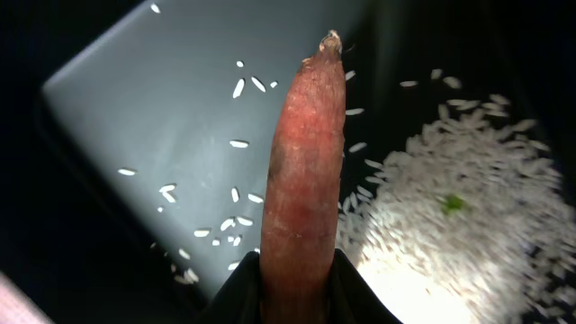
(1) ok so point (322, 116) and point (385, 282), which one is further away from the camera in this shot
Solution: point (385, 282)
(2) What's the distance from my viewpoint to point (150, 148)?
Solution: about 4.7 inches
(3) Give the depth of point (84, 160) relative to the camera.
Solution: about 4.8 inches
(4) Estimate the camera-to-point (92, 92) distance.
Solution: about 4.5 inches
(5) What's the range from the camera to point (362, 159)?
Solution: about 4.5 inches
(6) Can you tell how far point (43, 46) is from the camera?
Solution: about 4.2 inches
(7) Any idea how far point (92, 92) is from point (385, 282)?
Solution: about 5.7 inches
